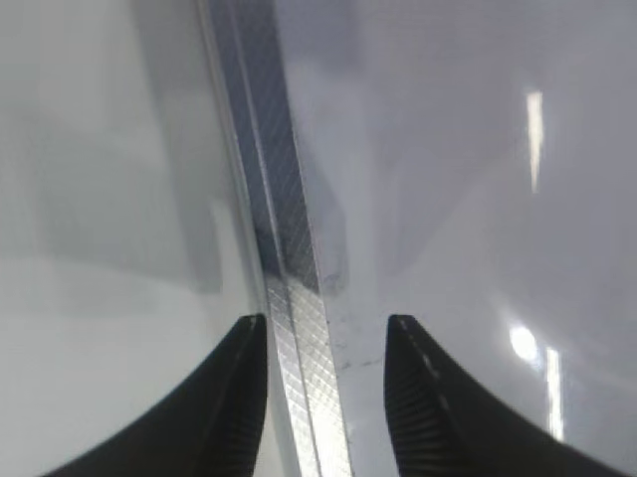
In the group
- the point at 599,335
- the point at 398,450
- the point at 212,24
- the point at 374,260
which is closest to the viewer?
the point at 398,450

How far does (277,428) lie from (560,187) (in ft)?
0.451

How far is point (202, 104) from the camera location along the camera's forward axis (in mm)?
143

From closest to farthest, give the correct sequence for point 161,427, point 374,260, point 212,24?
point 161,427
point 212,24
point 374,260

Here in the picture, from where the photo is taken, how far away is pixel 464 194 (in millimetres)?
176

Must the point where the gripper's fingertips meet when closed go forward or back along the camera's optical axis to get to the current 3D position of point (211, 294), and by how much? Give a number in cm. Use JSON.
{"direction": "forward", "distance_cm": 3.3}

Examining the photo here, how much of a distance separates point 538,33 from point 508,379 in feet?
0.435

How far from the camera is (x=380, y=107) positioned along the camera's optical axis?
16.0cm

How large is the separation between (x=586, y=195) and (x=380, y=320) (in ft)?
0.316

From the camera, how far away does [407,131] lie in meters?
0.164

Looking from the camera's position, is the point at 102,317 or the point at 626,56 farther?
the point at 626,56

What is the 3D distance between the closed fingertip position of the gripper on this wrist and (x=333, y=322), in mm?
48

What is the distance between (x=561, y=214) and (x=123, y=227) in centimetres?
15.8

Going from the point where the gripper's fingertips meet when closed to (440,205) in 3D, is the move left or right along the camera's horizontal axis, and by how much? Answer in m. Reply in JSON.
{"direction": "right", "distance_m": 0.041}

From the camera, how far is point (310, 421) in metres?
0.167

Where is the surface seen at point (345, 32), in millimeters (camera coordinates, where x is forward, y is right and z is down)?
(152, 9, -59)

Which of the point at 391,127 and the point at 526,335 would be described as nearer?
the point at 391,127

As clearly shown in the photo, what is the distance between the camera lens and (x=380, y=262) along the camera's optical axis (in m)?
0.170

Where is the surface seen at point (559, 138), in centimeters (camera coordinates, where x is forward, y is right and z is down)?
(18.3, 9.0, -3.1)

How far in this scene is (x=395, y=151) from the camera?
0.164m

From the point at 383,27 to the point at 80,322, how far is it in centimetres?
12.6

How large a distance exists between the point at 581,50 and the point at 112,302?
18.0cm

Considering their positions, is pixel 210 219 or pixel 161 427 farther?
pixel 210 219

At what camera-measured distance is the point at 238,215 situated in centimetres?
15.3

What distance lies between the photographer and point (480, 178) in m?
0.176

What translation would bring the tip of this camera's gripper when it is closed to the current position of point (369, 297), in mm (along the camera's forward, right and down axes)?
(51, 15, -9)

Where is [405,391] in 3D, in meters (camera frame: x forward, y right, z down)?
(0.097, 0.017, 0.033)
